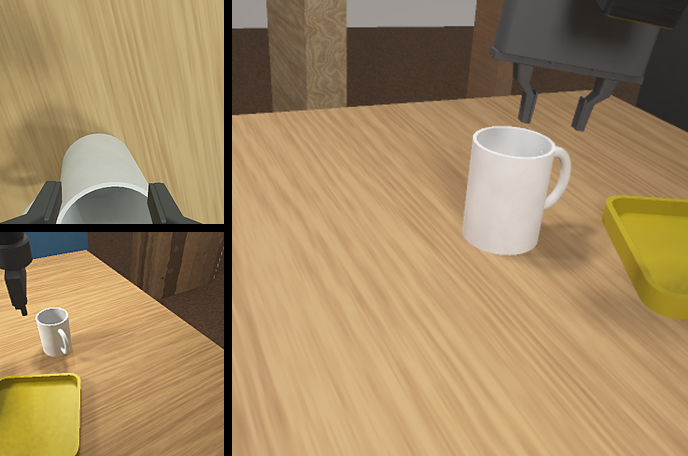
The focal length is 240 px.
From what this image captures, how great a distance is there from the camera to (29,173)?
0.234 metres

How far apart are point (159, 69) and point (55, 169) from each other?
14.2 cm

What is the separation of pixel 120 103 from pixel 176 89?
0.058 m

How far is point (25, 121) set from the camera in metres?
0.222

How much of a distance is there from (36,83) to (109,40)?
76 mm

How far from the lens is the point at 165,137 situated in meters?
0.247

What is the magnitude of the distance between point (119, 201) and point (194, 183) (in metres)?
0.091

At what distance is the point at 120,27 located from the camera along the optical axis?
21.6cm

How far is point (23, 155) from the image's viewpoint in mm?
229

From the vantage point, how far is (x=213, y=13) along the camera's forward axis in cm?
22.6

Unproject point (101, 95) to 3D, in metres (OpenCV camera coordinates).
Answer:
(-0.010, -0.015, 0.227)

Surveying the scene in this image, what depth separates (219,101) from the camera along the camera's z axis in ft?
0.810

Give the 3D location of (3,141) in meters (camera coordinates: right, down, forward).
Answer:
(-0.103, 0.028, 0.223)

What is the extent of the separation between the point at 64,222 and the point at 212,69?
192 mm

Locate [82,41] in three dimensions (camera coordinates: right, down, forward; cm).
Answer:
(-2.6, -6.2, 21.4)

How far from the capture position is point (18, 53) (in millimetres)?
208

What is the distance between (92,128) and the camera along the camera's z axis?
23.3 cm
